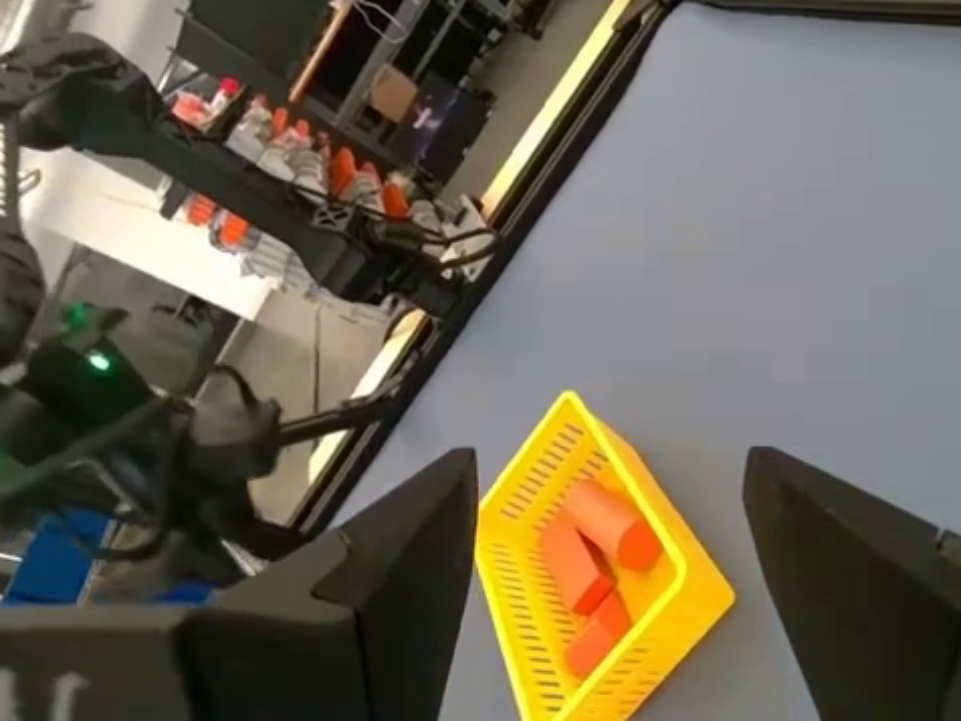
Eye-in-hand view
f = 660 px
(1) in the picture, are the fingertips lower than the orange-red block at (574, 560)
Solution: No.
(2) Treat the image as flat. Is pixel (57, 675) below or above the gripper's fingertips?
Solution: Below.
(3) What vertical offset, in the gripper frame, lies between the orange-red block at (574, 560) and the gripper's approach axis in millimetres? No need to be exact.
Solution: 180 millimetres down.
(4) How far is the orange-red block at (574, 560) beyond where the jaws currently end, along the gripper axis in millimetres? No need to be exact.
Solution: 212 millimetres.
